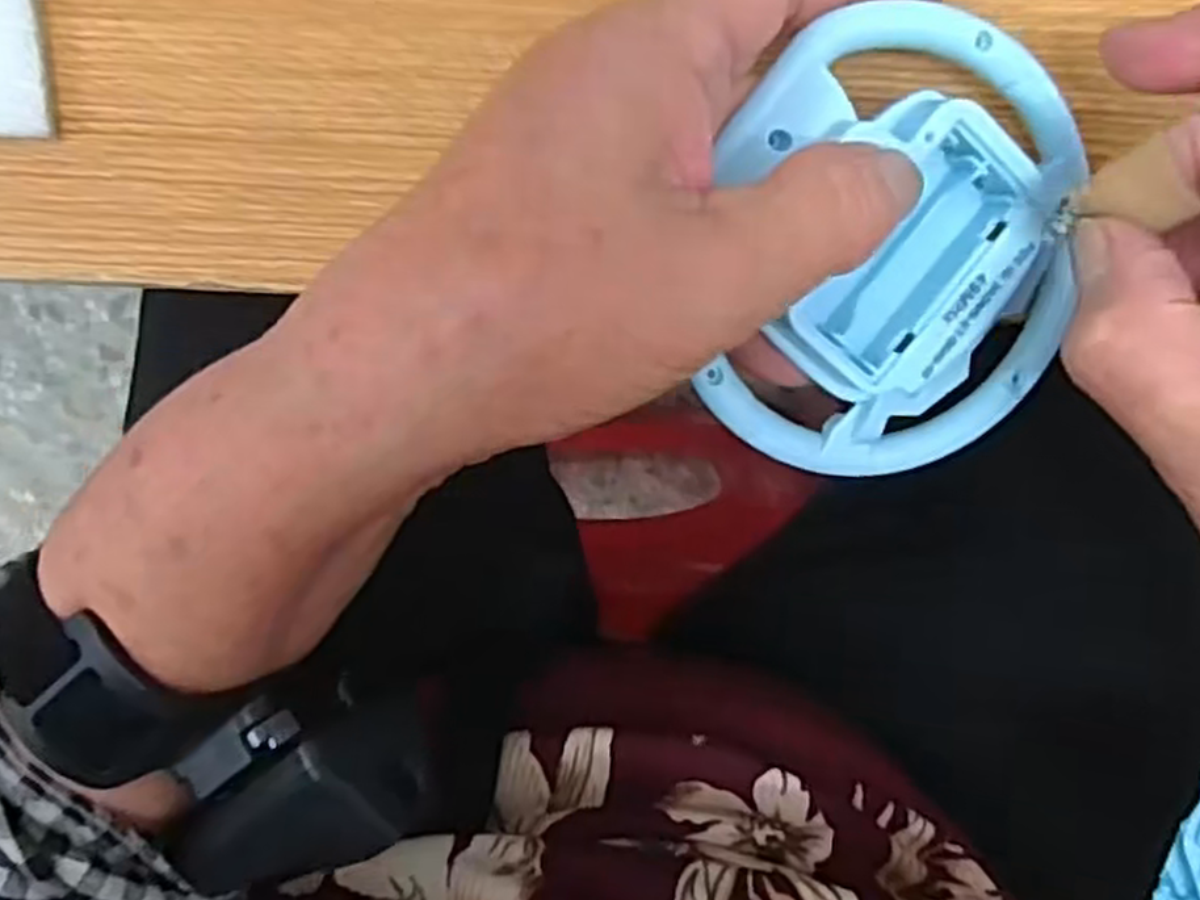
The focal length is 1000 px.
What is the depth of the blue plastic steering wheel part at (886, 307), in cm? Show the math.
Endpoints: (883, 0), (883, 477)
Real size ≈ 10.8 cm
Apparent size = 477 − 0 = 477 px
Distance = focal length × real size / apparent size = 1000 × 10.8 / 477 = 22.6 cm
